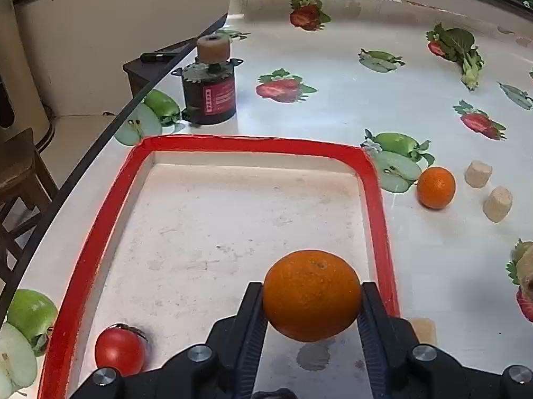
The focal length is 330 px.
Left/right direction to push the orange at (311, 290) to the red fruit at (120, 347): left.
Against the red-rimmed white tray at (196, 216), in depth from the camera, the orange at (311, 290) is closer.
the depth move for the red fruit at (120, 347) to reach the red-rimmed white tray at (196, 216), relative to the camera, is farther
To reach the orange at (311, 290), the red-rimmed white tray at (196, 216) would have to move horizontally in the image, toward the right.
